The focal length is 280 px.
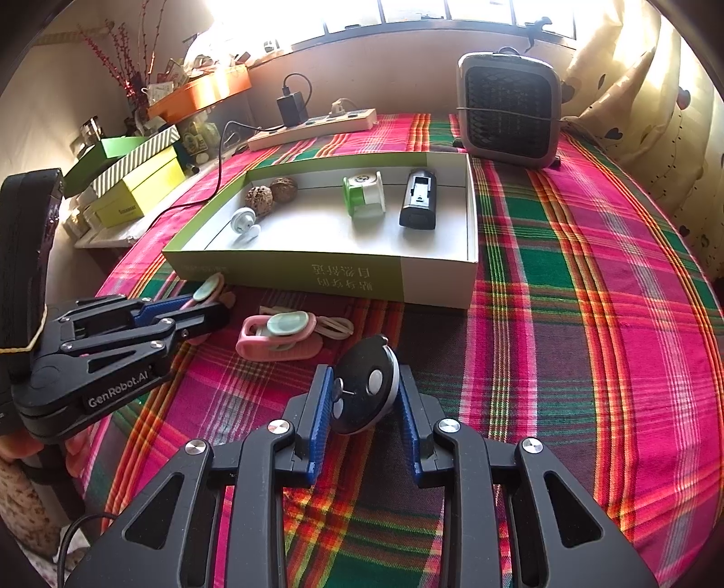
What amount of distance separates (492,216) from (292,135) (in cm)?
41.0

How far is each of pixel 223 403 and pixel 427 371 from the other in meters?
0.113

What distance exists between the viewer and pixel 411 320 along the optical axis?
151mm

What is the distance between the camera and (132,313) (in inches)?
5.21

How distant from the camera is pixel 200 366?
15.6 centimetres

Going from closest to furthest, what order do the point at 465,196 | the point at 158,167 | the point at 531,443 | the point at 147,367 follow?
the point at 531,443, the point at 147,367, the point at 465,196, the point at 158,167

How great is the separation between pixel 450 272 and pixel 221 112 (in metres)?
0.686

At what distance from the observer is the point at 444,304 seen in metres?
0.146

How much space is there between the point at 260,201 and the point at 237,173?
0.222 metres

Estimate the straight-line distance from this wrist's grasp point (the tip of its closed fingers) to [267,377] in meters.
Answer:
0.054

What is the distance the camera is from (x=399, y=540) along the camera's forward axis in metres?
0.082

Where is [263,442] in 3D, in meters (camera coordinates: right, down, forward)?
(-0.027, 0.039, 0.068)

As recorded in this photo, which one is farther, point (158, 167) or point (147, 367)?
point (158, 167)

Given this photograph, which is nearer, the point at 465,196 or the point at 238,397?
the point at 238,397

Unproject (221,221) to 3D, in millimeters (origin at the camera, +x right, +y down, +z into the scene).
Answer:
(-144, -85, 254)

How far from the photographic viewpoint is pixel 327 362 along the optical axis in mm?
143

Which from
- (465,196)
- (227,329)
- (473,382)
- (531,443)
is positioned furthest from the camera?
(465,196)

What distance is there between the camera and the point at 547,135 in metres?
0.198

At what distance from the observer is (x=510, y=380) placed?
11.7 cm

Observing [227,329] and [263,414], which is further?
[227,329]

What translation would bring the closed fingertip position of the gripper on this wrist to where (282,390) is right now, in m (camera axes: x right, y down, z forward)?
(-0.042, 0.009, 0.008)

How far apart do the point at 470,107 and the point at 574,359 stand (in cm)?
26.4

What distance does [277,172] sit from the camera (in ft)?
0.880

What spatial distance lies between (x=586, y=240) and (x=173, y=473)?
270 millimetres

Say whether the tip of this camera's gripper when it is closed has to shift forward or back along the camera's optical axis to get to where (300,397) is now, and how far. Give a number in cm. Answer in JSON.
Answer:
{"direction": "back", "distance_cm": 3.6}

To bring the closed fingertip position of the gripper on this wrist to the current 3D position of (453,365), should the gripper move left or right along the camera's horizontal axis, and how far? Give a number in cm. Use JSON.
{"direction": "right", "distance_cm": 4.5}

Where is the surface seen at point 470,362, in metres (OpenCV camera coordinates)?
(0.055, 0.029, 0.128)
